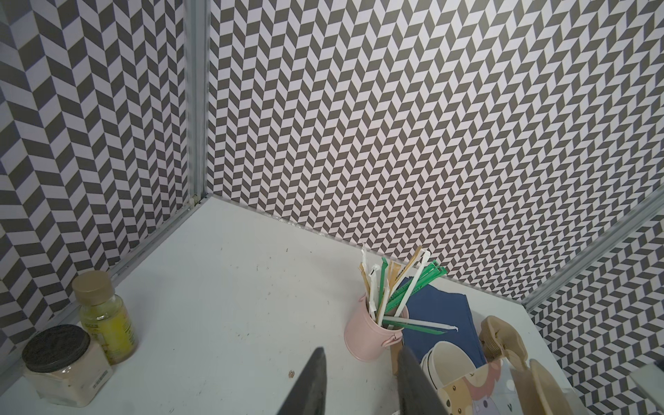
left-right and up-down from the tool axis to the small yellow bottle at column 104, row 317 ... 0.293 meters left; 0.128 meters down.
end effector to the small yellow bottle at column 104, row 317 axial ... 0.136 meters.
